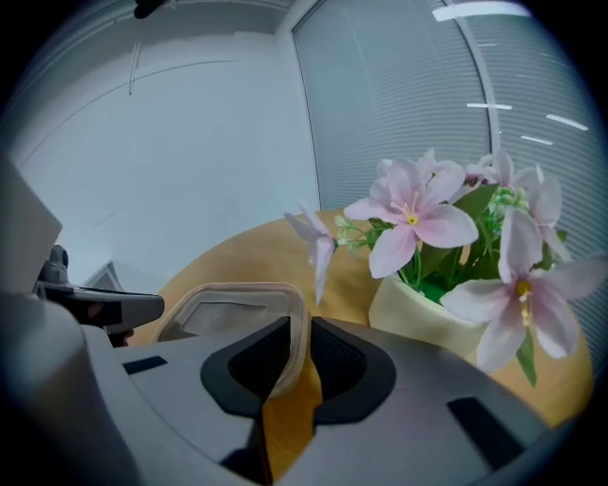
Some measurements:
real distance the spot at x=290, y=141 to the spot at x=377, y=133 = 31 in
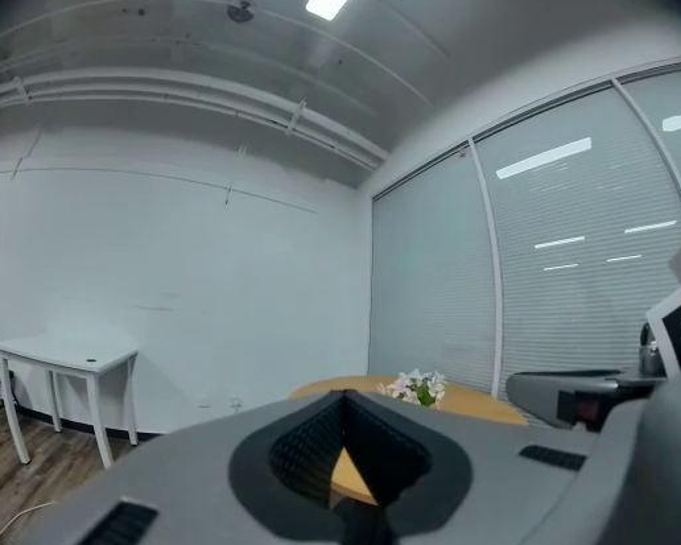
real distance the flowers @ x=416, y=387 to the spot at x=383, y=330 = 42 in
